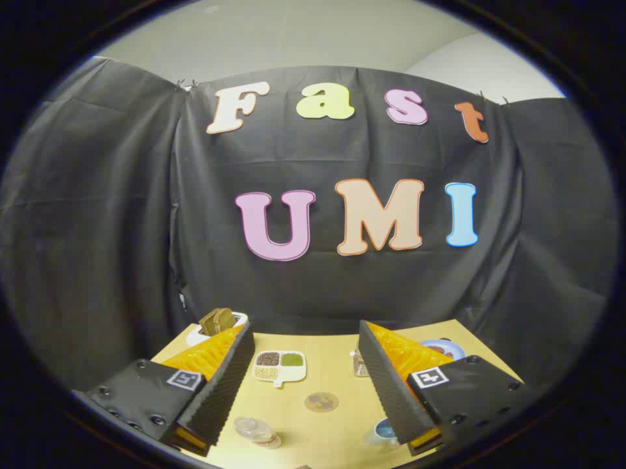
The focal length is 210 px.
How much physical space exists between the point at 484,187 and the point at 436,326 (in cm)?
76.0

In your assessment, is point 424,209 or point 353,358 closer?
point 353,358

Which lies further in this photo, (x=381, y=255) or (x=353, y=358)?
(x=381, y=255)

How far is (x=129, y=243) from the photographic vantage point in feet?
1.958

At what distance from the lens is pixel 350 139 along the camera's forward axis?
73.6 centimetres

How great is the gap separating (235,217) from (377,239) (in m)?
0.550

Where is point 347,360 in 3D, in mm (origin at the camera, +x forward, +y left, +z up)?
(537, -105, -438)

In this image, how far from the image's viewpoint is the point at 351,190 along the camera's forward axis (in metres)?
0.757

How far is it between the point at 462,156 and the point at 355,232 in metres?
0.666

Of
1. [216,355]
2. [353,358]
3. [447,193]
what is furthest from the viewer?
[447,193]

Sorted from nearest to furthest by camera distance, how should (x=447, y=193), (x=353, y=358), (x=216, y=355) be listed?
1. (x=216, y=355)
2. (x=353, y=358)
3. (x=447, y=193)

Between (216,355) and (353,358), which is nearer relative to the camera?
(216,355)

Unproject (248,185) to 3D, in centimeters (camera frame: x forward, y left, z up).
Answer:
(77.5, 24.5, 21.8)

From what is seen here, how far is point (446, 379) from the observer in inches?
2.09

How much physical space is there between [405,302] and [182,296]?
3.217 feet

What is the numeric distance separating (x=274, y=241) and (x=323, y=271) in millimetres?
225

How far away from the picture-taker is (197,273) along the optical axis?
0.803m

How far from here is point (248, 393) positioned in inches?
15.03

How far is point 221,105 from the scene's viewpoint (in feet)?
2.401

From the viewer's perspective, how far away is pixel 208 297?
813 mm

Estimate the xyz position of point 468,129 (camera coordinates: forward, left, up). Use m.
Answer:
(0.712, -0.762, 0.604)

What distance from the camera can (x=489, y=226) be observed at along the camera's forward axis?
2.479 feet

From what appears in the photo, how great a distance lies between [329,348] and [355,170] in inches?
28.40
